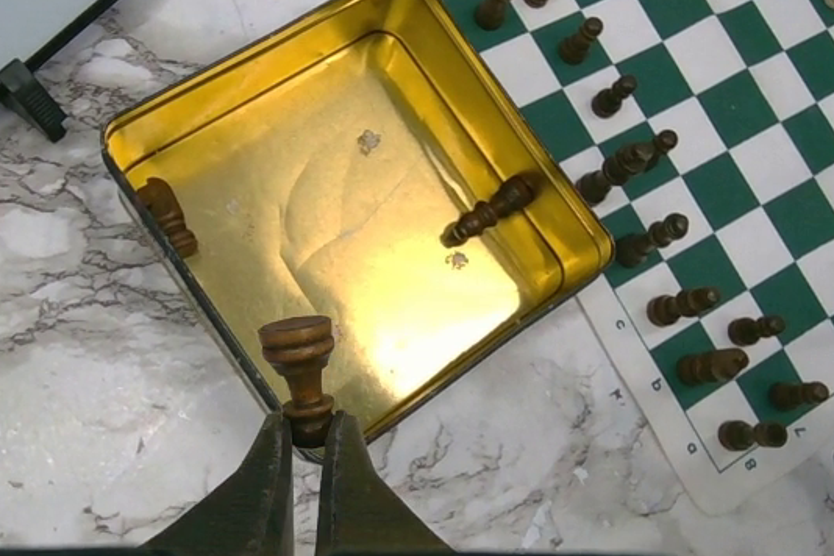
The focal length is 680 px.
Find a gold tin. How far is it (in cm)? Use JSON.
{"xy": [325, 147], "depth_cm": 34.5}
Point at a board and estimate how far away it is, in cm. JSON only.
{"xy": [831, 241], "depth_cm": 38.9}
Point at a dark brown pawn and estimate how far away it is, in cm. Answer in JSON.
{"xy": [294, 339], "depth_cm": 13.7}
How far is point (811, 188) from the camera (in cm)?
39.3
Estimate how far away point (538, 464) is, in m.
0.341
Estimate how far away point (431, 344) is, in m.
0.338
